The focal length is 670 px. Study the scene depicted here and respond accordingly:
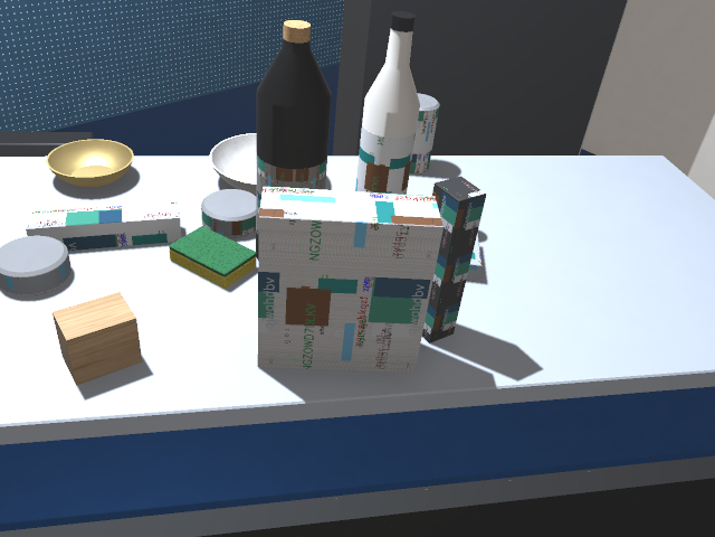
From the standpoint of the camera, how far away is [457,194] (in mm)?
695

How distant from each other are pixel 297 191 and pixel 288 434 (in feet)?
4.192

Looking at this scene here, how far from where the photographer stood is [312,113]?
76.1 centimetres

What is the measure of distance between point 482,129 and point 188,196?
1492 mm

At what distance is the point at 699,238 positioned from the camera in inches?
41.69

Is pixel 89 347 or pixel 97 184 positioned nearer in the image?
pixel 89 347

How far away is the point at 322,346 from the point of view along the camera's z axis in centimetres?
72.8

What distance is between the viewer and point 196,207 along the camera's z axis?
39.20 inches

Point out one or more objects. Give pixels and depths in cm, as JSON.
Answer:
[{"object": "can", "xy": [34, 265], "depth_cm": 79.4}, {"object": "bottle", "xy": [390, 116], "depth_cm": 88.4}, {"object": "box", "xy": [344, 278], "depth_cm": 67.4}, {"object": "block", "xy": [97, 337], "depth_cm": 68.0}]

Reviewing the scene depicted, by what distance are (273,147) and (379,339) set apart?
257 millimetres

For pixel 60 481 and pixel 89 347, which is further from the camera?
pixel 60 481

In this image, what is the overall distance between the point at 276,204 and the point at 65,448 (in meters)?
1.375

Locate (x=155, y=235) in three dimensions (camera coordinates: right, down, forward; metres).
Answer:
(-0.273, -0.045, 0.904)

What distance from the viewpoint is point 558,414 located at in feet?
6.488

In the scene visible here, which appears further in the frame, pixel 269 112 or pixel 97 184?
pixel 97 184

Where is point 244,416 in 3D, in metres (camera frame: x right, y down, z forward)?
(-0.119, 0.156, 0.704)

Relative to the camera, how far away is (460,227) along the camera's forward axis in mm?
709

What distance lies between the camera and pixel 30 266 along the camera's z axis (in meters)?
0.792
